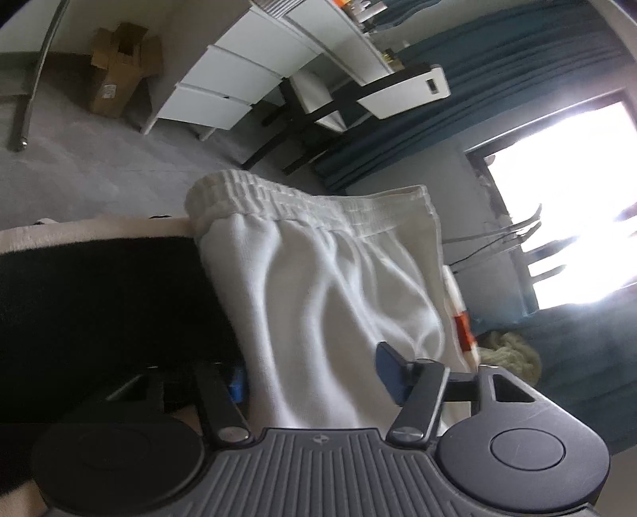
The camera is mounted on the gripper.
What's the camera's distance to the surface at (432, 282)?

1.1 ft.

What's the camera's distance to the surface at (557, 344)?

4.5 ft.

What's the camera's distance to the surface at (145, 98)?

3.0 ft.

What's the camera's distance to the surface at (531, 242)?

5.2 ft.

What's the camera's distance to the surface at (469, 168)?

5.2 ft.

What's the camera's distance to the surface at (300, 180)?

5.5 ft.

I need to know if the surface at (237, 483) is closer than 0.24 ft to the camera.

Yes.

